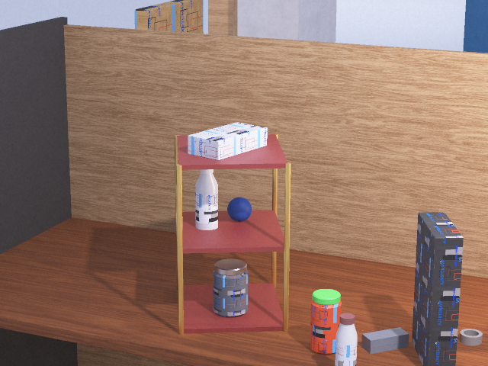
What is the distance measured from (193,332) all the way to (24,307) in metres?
0.425

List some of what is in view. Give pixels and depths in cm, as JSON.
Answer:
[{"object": "jar", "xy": [325, 320], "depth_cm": 230.3}, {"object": "block", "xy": [385, 340], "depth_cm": 234.2}]

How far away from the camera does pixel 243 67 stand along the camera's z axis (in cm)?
289.5

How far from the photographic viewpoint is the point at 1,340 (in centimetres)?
297.6

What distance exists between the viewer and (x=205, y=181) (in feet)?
8.130

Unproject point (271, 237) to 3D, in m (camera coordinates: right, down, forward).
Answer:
(0.060, 0.121, 2.456)

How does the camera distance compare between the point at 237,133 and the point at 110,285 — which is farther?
the point at 110,285

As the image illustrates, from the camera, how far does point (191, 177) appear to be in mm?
3041

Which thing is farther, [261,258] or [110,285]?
[261,258]

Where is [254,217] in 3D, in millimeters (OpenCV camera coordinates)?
(24, 81, 2594)

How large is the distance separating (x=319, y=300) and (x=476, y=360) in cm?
35.3

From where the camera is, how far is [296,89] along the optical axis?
9.353 ft

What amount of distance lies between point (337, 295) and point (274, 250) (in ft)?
0.584

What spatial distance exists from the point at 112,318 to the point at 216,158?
1.503 feet

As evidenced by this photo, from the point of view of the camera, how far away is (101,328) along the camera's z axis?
246.2 centimetres

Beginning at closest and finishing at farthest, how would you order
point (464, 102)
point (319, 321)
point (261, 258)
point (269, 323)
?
1. point (319, 321)
2. point (269, 323)
3. point (464, 102)
4. point (261, 258)

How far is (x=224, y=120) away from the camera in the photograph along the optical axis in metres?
2.956

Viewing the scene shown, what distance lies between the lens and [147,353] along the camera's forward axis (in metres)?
2.384
